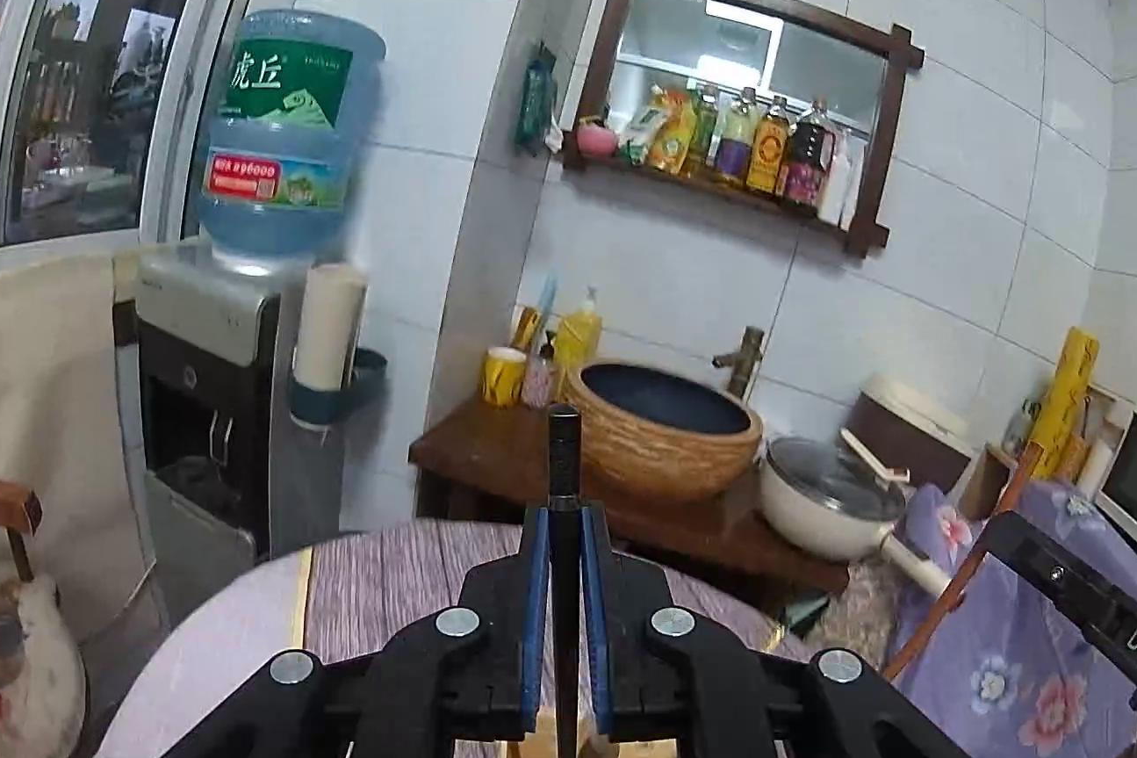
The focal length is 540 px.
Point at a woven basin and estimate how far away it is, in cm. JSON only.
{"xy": [668, 436], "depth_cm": 82.0}
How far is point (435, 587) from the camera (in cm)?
57.2
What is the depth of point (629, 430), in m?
0.834
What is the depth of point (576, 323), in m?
1.174
